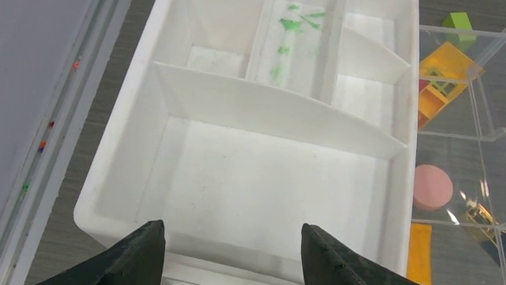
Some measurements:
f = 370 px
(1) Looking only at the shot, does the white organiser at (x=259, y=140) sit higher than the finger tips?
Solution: yes
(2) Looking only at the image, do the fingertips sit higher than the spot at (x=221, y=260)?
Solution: yes
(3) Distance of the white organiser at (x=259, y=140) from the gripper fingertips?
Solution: 0.111 m
